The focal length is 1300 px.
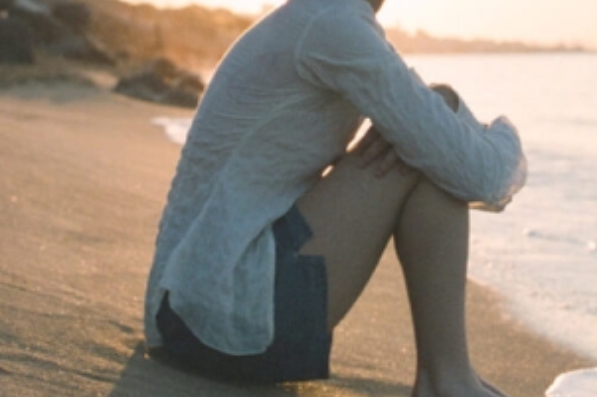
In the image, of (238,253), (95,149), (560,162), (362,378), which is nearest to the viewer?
(238,253)

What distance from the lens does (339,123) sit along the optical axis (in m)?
2.71

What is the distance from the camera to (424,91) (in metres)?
2.60

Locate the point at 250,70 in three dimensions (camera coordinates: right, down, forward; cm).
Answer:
(-10, -26, 268)

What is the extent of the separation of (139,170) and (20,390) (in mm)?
5119

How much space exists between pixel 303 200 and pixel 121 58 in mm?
22563

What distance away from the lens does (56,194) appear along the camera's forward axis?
209 inches

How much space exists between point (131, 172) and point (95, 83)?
28.0ft

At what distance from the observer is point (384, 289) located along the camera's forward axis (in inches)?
184

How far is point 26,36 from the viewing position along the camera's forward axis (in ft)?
52.6

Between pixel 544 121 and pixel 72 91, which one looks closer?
pixel 72 91

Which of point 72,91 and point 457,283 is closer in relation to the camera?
point 457,283

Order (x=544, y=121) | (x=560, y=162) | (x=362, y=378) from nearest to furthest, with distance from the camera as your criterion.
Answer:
1. (x=362, y=378)
2. (x=560, y=162)
3. (x=544, y=121)

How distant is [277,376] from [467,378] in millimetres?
402

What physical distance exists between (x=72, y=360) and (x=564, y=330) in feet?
7.33

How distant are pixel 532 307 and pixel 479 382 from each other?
2.18 meters

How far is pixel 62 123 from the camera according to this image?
31.0ft

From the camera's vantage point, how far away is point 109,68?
2090 centimetres

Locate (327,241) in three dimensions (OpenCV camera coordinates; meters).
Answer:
(0.06, 0.09, 2.68)

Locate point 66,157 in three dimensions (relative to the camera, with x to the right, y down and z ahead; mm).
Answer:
(-1223, -221, 6952)

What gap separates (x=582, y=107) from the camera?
26.3m

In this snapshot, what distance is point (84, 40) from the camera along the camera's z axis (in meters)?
21.1

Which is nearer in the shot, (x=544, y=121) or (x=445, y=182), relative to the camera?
(x=445, y=182)
